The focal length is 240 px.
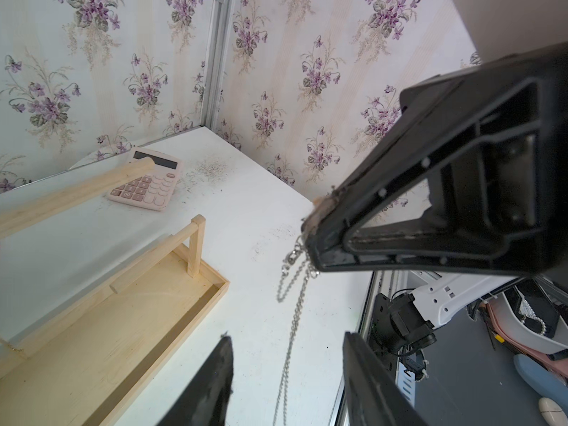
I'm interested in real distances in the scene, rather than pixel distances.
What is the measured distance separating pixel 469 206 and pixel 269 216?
0.587 m

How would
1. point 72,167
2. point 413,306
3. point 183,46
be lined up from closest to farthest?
point 413,306 < point 72,167 < point 183,46

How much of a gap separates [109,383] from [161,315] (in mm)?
101

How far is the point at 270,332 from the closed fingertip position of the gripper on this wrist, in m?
0.400

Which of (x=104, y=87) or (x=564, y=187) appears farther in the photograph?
(x=104, y=87)

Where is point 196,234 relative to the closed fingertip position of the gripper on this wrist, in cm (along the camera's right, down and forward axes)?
(-14.3, -1.7, 29.6)

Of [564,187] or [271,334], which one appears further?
[271,334]

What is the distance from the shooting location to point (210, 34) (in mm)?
700

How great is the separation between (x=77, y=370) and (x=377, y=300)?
57.5 centimetres

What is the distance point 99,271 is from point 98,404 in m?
0.192

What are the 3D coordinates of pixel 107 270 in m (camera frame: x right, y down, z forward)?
(-0.311, 0.095, 0.436)

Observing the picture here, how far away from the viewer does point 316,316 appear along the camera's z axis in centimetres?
51.4

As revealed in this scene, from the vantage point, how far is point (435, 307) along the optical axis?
0.417 metres

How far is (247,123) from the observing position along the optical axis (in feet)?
2.714

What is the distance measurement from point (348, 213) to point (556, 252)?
68mm

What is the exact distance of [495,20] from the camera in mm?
84

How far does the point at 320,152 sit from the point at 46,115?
63.9 centimetres

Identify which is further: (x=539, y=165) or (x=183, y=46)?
(x=183, y=46)

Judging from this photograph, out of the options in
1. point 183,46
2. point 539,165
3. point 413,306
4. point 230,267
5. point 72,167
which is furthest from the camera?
point 183,46

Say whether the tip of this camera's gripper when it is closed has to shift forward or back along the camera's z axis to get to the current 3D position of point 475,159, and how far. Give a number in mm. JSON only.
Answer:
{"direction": "back", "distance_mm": 20}

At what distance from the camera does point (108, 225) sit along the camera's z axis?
49.1cm

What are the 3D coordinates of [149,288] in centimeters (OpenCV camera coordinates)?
(-23.8, 12.6, 43.6)

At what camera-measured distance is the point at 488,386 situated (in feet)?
1.773

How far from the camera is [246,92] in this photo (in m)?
0.776

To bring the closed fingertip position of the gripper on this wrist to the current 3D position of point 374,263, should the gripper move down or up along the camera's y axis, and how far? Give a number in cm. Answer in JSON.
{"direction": "up", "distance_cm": 3.2}

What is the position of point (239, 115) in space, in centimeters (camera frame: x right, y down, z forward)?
(-15.4, -31.7, 82.8)

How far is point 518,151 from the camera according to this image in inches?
2.72
